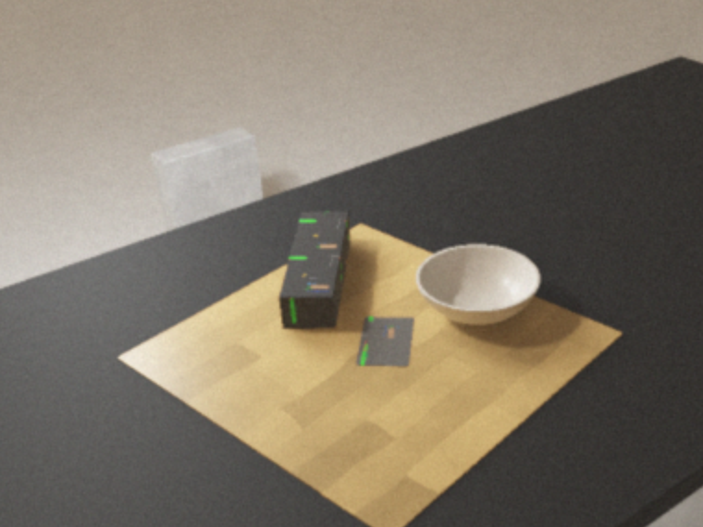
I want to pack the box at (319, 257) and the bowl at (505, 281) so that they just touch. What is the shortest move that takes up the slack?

3 in.

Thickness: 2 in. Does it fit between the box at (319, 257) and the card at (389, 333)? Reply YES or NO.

NO.

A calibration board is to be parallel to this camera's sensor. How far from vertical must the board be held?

31 deg.

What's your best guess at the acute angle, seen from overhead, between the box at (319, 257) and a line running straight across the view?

85 deg.

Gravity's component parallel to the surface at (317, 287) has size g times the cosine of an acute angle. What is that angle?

89 deg.

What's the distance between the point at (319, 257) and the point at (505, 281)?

8 in.

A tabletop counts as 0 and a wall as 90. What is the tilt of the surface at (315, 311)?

90 deg.

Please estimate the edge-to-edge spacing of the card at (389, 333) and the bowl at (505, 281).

1 in.

